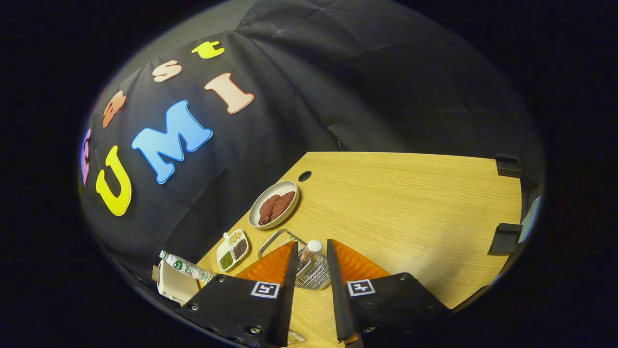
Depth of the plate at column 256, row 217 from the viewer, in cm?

about 44.6 cm

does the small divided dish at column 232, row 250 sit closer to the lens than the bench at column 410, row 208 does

no

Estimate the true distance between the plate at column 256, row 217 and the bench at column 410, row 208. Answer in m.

about 0.409 m

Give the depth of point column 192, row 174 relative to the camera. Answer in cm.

about 52.8 cm

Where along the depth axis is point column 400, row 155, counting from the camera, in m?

about 0.332 m

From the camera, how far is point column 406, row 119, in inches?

about 21.2 in

